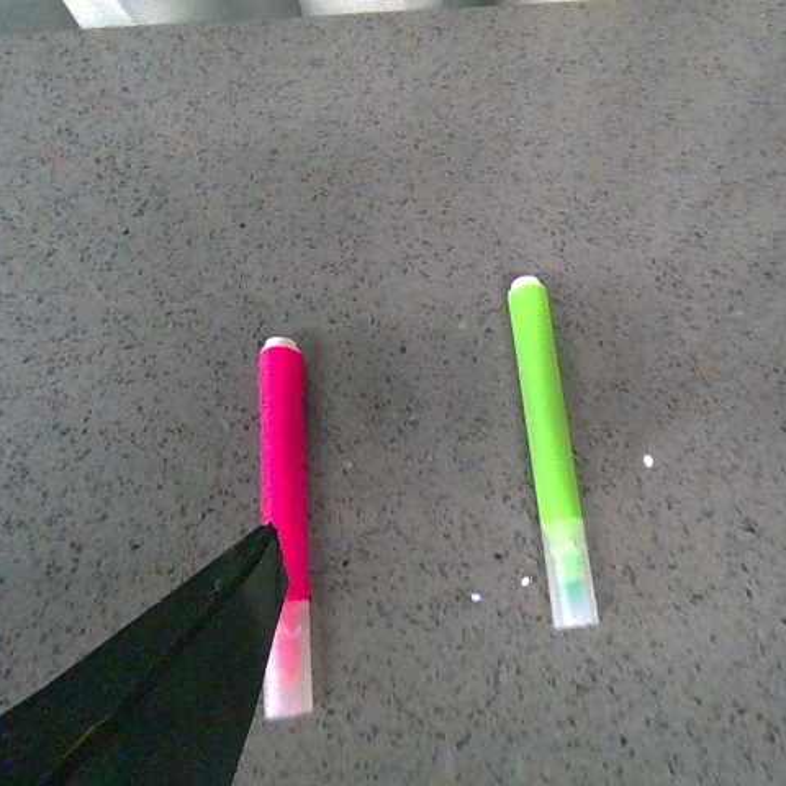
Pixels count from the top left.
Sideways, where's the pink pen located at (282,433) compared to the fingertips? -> Should be 8.0 cm to the left.
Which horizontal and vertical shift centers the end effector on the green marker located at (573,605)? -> Adjust 2.1 cm to the right and 9.7 cm down.
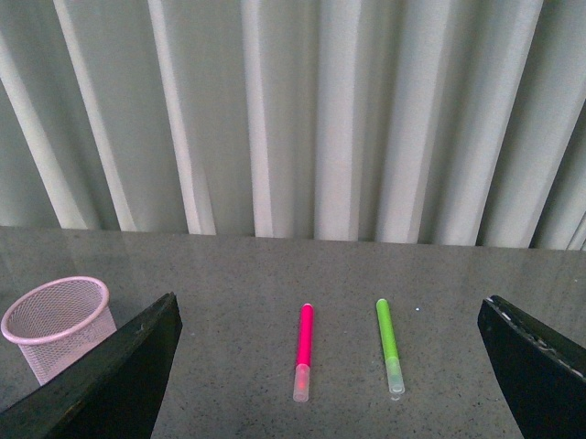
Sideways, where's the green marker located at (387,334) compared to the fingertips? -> Should be 10.4 cm to the right.
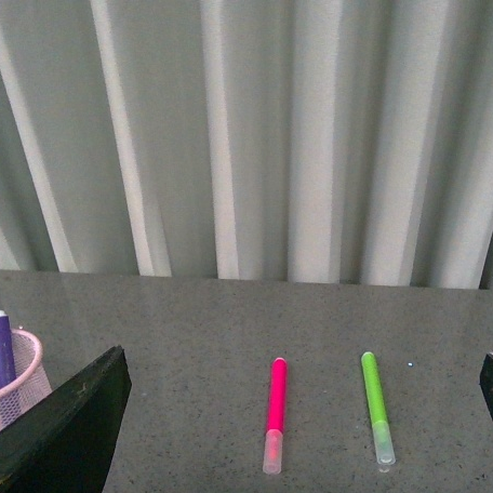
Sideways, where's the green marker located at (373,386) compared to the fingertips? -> Should be 10.5 cm to the right.
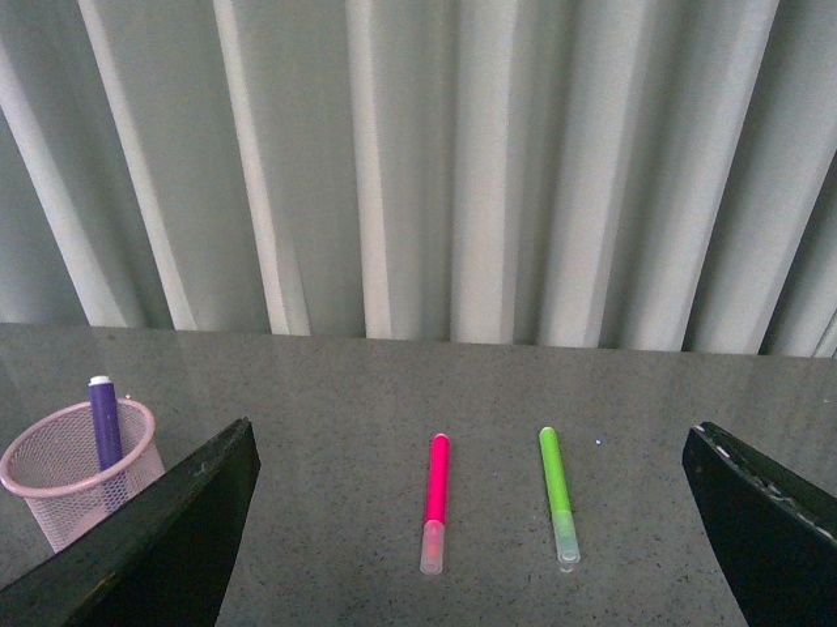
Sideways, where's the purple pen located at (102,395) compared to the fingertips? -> Should be 22.2 cm to the left.
